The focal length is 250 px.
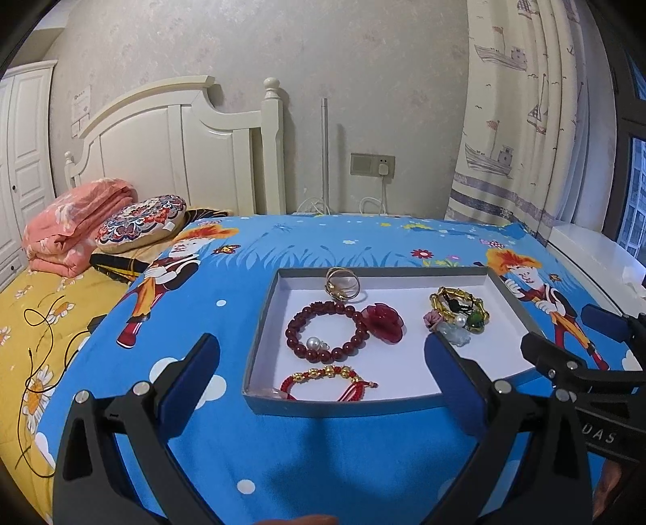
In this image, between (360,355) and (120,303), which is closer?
(360,355)

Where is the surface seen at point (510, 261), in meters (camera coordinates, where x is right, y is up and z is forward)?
(0.354, 0.008, 0.370)

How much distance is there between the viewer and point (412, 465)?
126mm

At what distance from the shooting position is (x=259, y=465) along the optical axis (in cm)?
13.0

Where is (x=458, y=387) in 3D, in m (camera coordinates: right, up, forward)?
(0.051, -0.045, 0.074)

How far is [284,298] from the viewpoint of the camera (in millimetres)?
288

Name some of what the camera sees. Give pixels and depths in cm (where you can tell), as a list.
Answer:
- pink folded blanket (76, 221)
- white headboard (181, 150): 86.9 cm
- gold ring (343, 282)
- patterned cushion (141, 220): 62.0 cm
- thin black cord (52, 340)
- red-and-gold cord bracelet (329, 381)

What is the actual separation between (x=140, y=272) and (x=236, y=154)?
58.1cm

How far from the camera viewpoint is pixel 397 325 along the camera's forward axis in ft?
0.767

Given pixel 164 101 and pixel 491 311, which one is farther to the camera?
pixel 164 101

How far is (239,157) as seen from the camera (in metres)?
0.878

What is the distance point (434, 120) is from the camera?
2.577 feet

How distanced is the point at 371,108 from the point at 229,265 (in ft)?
2.648

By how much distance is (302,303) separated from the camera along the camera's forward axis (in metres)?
0.285

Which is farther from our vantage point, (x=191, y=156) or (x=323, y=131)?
(x=191, y=156)

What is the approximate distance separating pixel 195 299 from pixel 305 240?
0.213 metres

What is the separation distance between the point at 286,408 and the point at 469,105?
891mm

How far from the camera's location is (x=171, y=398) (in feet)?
0.205
